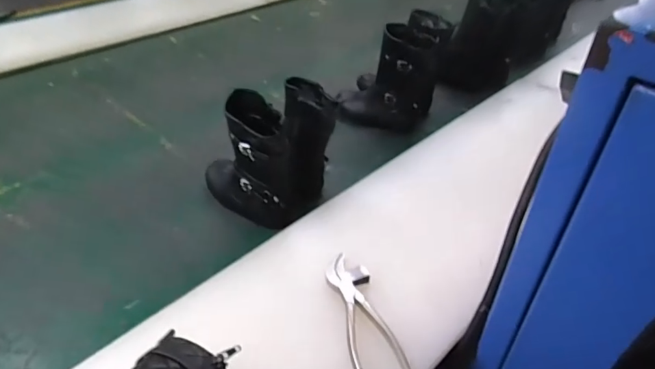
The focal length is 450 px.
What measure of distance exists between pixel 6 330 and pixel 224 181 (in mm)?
322

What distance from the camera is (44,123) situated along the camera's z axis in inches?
35.38

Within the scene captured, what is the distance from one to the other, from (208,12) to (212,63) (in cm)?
38.8

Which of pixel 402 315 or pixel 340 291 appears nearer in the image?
pixel 340 291

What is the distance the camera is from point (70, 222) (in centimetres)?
65.1

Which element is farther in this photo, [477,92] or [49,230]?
[477,92]

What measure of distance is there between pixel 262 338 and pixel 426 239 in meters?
0.241

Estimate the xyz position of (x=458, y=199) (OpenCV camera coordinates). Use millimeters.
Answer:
(163, 19, 559)

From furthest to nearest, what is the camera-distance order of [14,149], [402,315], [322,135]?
[14,149]
[322,135]
[402,315]

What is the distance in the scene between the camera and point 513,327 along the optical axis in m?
0.419

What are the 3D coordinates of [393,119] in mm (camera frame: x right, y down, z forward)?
(127, -125, 861)

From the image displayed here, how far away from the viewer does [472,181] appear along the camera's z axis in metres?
0.564

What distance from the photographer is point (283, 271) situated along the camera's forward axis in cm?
52.6

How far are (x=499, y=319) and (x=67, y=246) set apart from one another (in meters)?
0.556

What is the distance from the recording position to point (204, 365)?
377mm

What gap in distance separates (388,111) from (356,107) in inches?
2.54

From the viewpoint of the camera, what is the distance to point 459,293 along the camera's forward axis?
523mm

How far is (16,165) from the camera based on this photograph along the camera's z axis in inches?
30.67

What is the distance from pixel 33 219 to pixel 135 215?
147 millimetres

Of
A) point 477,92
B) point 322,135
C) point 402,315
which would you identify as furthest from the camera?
point 477,92

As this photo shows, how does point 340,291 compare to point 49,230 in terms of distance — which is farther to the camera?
point 49,230

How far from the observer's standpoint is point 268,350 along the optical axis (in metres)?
0.443

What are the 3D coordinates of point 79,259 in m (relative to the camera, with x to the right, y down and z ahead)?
(-0.332, 0.100, 0.598)
